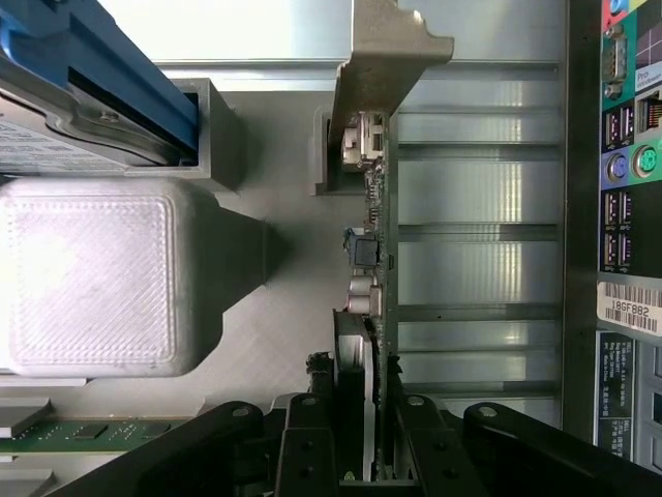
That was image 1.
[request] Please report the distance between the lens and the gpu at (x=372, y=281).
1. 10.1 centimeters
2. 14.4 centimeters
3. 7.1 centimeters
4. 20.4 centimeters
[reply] 2. 14.4 centimeters
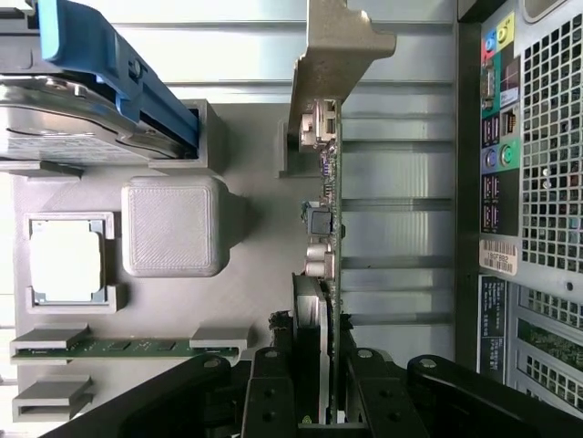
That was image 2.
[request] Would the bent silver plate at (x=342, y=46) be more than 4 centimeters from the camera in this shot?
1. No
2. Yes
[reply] 2. Yes
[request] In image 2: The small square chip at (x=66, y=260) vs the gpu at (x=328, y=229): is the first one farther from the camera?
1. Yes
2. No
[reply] 1. Yes
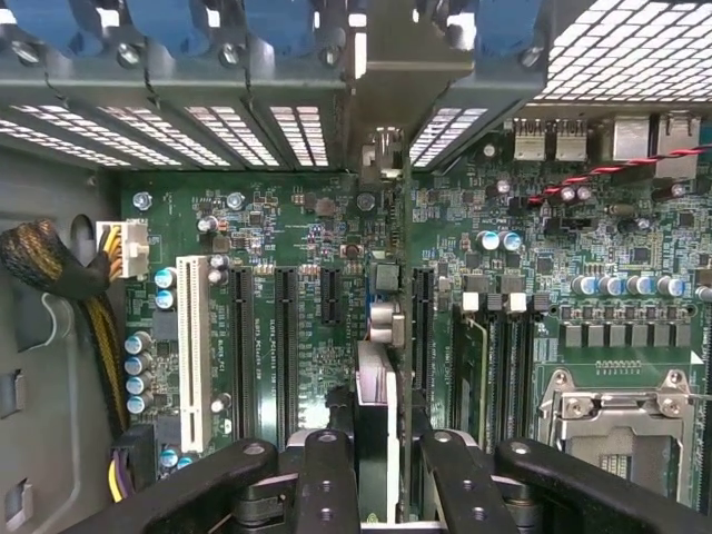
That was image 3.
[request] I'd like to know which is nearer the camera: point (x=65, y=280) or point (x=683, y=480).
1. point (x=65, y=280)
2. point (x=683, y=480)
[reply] 1. point (x=65, y=280)
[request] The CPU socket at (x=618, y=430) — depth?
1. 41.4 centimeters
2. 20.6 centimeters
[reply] 2. 20.6 centimeters
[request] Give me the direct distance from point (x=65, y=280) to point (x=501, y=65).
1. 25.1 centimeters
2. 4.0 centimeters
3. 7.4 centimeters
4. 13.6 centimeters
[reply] 4. 13.6 centimeters
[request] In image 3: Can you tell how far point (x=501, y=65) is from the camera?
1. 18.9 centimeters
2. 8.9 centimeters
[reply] 2. 8.9 centimeters
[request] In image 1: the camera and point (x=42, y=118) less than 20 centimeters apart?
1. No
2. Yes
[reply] 2. Yes
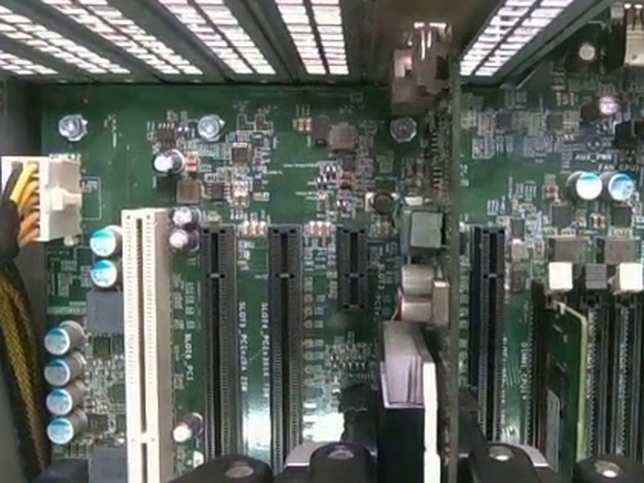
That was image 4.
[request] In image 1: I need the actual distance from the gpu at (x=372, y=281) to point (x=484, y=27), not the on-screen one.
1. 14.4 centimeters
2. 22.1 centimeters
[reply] 1. 14.4 centimeters
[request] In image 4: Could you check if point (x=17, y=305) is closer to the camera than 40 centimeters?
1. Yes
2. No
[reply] 1. Yes
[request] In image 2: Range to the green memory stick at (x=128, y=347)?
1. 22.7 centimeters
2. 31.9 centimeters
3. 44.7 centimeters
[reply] 1. 22.7 centimeters
